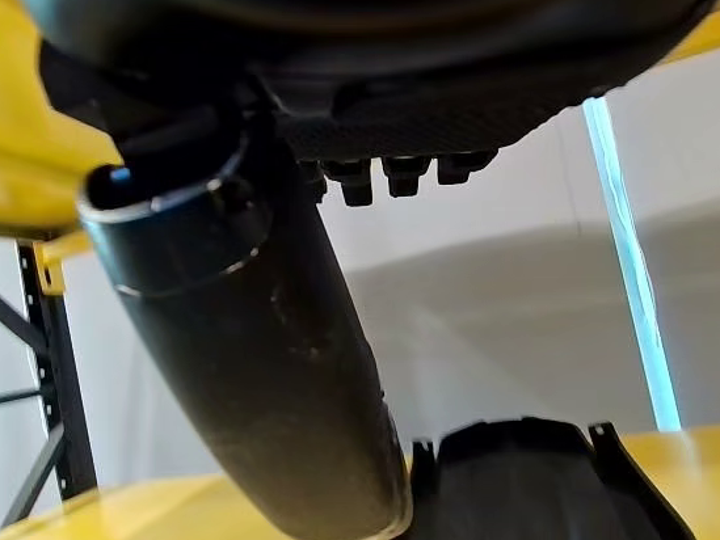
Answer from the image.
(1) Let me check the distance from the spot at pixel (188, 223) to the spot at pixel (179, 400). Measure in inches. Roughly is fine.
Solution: Around 1 inch.
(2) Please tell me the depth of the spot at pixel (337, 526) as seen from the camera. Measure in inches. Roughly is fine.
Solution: Around 3 inches.
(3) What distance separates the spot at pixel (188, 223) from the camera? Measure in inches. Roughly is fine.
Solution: Around 2 inches.
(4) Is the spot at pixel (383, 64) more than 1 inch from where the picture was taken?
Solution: Yes.
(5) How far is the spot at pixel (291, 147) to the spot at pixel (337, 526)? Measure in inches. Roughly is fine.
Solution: Around 3 inches.
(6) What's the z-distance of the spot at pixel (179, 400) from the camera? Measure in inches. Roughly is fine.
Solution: Around 2 inches.
